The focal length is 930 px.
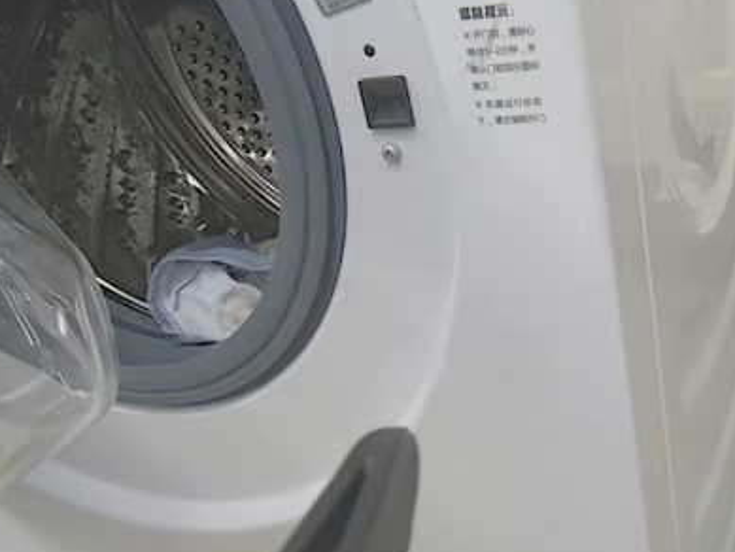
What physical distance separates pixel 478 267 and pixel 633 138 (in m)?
0.092

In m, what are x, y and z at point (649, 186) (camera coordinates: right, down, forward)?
(0.132, -0.044, 0.436)

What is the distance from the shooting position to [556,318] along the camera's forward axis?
41.2cm

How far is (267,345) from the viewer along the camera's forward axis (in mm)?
527

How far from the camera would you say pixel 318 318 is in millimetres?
505

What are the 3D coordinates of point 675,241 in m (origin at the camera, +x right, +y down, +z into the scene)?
(0.164, -0.021, 0.490)

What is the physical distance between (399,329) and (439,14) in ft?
0.537

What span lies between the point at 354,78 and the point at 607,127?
117 mm

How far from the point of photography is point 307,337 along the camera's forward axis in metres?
0.515

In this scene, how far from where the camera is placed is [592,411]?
423mm

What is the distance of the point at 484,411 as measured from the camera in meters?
0.453

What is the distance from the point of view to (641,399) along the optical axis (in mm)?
432

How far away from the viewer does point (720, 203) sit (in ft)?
2.046

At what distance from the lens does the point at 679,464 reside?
19.89 inches

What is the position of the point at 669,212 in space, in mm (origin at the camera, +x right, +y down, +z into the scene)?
(158, -35, 481)

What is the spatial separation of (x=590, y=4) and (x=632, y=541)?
10.11 inches
